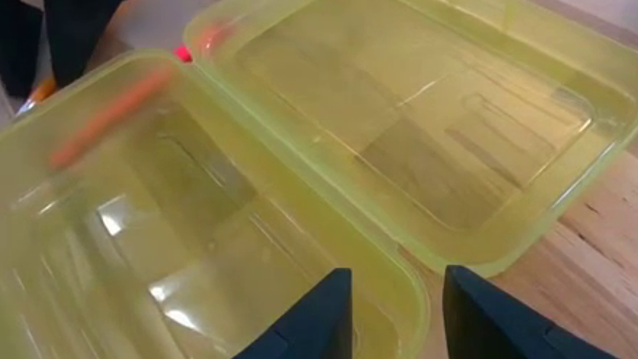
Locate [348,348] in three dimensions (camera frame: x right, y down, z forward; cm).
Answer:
(0.6, 3.3, 8.9)

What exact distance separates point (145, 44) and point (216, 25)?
0.182 ft

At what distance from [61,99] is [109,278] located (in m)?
0.097

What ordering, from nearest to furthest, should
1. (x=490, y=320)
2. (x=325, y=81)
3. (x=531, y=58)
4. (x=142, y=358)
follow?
(x=490, y=320) → (x=142, y=358) → (x=531, y=58) → (x=325, y=81)

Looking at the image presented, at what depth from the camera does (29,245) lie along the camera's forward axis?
0.263 m

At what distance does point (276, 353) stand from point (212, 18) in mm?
290

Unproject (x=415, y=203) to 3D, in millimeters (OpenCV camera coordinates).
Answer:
(44, 11, 213)

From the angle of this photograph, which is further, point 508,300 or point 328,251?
point 328,251

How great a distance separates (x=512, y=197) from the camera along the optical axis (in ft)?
0.661

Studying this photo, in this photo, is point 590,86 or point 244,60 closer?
point 590,86

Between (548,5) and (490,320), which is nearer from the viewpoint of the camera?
(490,320)

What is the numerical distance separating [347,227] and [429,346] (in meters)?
0.058

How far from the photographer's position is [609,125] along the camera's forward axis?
0.678 feet

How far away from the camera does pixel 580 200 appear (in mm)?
193

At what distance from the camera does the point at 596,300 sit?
6.75 inches

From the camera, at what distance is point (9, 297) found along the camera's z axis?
24.6 centimetres

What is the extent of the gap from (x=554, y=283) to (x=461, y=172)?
6.3 cm

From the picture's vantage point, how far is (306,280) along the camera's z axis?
0.207m

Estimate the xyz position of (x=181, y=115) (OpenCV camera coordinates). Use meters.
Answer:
(-0.078, -0.037, 0.279)

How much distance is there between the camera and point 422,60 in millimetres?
256

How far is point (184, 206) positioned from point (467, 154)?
0.144 m

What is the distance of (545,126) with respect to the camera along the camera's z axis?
0.215 metres

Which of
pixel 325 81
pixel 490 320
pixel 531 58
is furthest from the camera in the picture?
pixel 325 81
